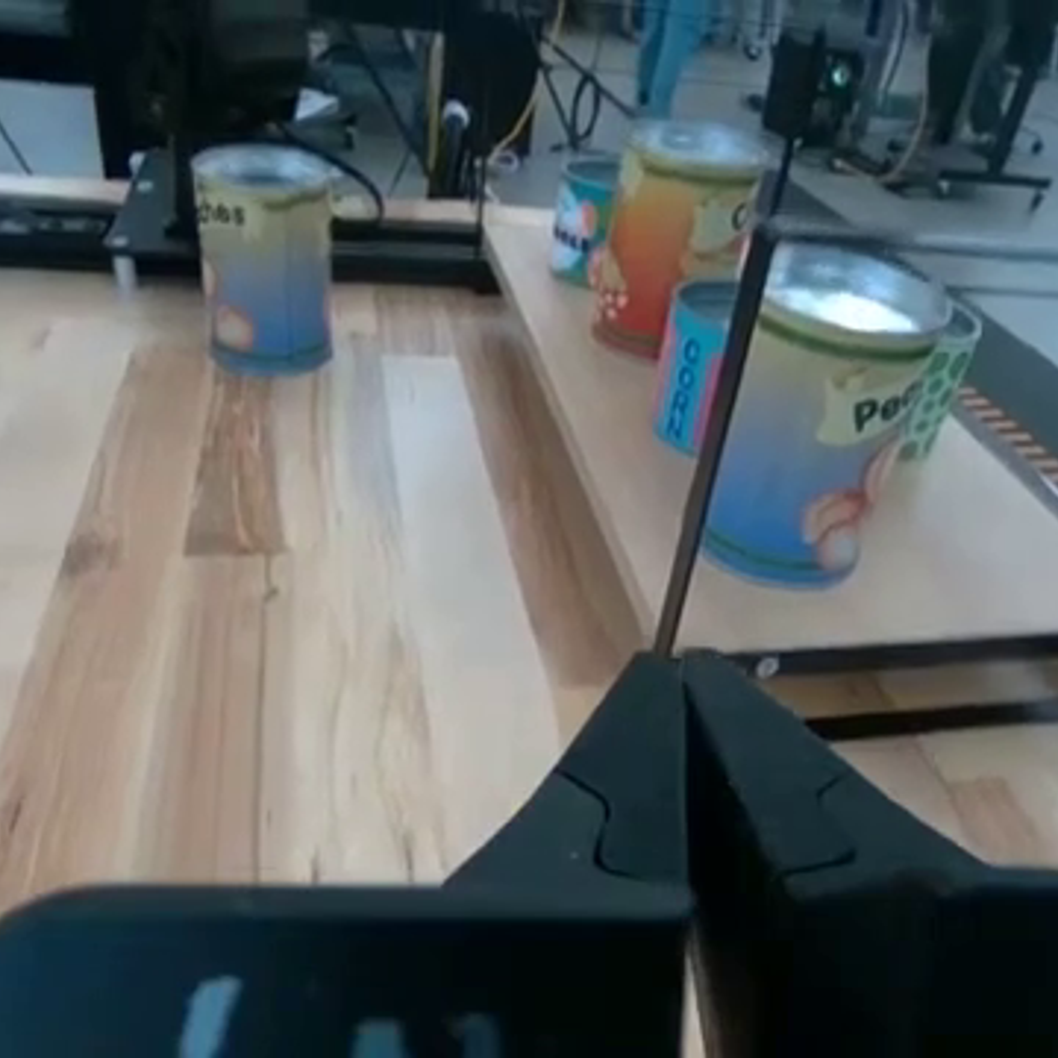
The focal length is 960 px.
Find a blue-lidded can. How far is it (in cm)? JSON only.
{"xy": [589, 192], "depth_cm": 52.2}
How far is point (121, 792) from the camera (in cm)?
28.6
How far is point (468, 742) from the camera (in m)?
0.319
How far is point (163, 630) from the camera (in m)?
0.344
